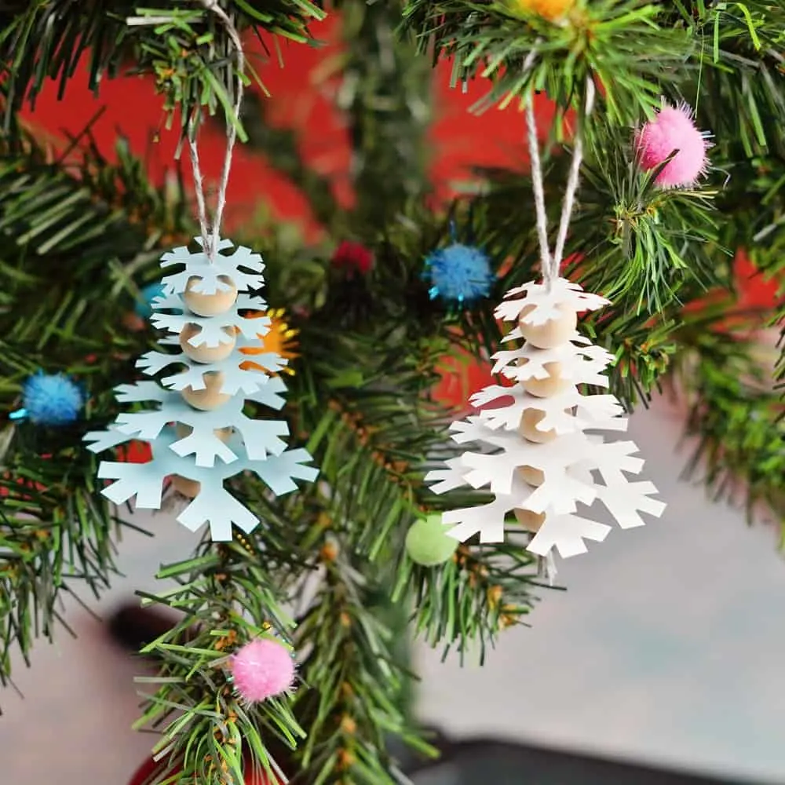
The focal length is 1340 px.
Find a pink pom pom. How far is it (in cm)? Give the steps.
Position in the image: (671, 140)
Endpoints: (662, 107), (684, 184)
Apparent span = sqrt((684 - 662)**2 + (184 - 107)**2) = 80 px
Real span ~ 2.2 cm
Distance from the camera = focal length * real span / apparent span = 1340 * 2.2 / 80 = 36.9 cm
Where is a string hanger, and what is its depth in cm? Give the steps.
Position in the image: (539, 188)
Endpoints: (533, 52), (549, 283)
Apparent span = sqrt((549 - 533)**2 + (283 - 52)**2) = 232 px
Real span ~ 5.9 cm
Distance from the camera = focal length * real span / apparent span = 1340 * 5.9 / 232 = 34.1 cm
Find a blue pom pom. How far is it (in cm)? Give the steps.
Position in the image: (459, 273)
Endpoints: (425, 267), (493, 279)
Apparent span = sqrt((493 - 425)**2 + (279 - 267)**2) = 69 px
Real span ~ 2.2 cm
Distance from the camera = focal length * real span / apparent span = 1340 * 2.2 / 69 = 42.7 cm
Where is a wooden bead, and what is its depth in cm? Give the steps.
Position in the image: (549, 328)
Endpoints: (521, 332), (577, 323)
Apparent span = sqrt((577 - 521)**2 + (332 - 323)**2) = 57 px
Real span ~ 1.5 cm
Distance from the camera = focal length * real span / apparent span = 1340 * 1.5 / 57 = 35.3 cm
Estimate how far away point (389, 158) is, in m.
0.578
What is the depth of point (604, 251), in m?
0.401
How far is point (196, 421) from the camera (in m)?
0.385
